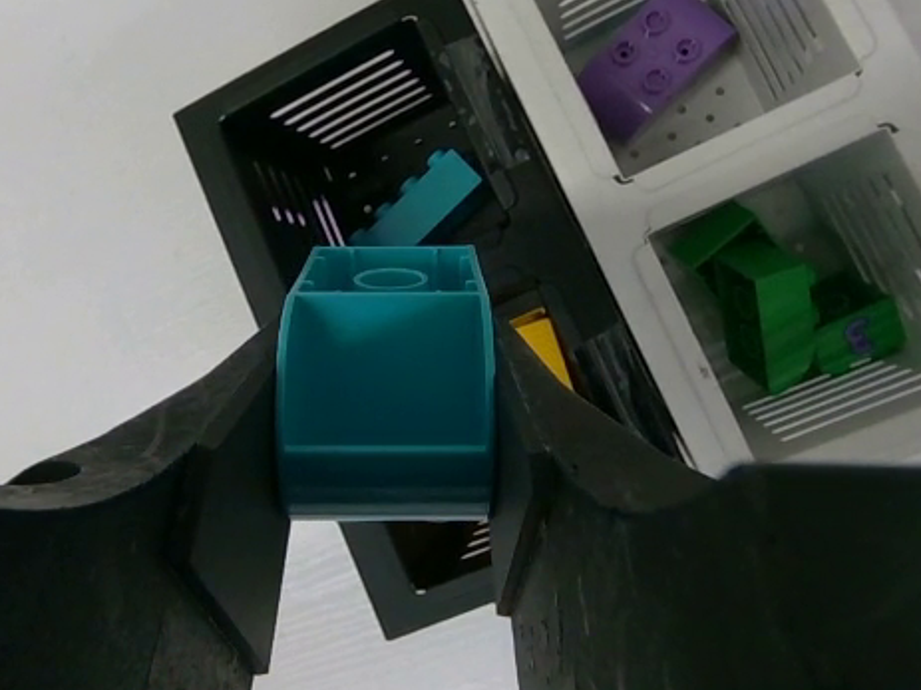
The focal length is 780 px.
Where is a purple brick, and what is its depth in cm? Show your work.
Location: (673, 38)
Opposite edges: (617, 32), (681, 92)
Size in the image = √((681 - 617)² + (92 - 32)²) = 88 px
Physical size ≈ 3.3 cm
Depth = focal length · physical size / size in the image = 780 · 3.3 / 88 = 29.2 cm
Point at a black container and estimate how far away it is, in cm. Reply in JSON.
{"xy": [311, 140], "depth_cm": 32.1}
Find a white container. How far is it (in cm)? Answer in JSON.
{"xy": [824, 128], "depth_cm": 22.2}
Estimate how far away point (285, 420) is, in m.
0.116
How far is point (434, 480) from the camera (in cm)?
11.4
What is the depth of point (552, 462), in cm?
8.0
